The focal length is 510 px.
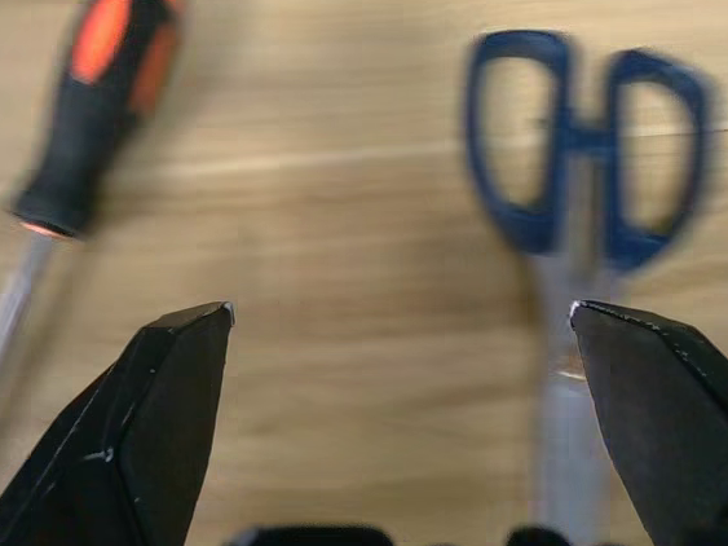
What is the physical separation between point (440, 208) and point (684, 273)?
0.251 feet

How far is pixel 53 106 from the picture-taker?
14.6 centimetres

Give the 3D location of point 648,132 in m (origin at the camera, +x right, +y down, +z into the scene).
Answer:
(0.093, -0.046, 0.167)

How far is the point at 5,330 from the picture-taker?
0.140 metres

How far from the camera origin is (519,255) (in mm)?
155

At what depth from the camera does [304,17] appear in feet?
0.579

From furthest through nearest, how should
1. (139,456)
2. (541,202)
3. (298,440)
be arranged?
1. (541,202)
2. (298,440)
3. (139,456)

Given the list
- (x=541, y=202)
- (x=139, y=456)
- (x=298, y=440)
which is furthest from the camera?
(x=541, y=202)

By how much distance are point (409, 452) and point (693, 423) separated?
0.081 m

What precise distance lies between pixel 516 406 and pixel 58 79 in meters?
0.160

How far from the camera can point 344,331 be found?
0.147 metres

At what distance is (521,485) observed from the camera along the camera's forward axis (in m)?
0.137

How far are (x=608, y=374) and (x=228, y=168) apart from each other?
0.398 ft

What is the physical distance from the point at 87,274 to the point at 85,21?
74 millimetres

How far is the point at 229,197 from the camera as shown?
0.517 feet

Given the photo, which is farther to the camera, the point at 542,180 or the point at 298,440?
the point at 542,180

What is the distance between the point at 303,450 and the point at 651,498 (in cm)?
8.4

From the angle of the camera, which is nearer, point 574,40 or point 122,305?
point 122,305

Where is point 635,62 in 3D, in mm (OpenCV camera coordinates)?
(91, -70, 171)

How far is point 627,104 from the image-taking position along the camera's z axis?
169 millimetres

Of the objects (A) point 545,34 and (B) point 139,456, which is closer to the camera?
(B) point 139,456

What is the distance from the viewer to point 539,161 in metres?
0.163

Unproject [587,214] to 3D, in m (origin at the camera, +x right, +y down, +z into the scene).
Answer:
(0.068, -0.018, 0.155)
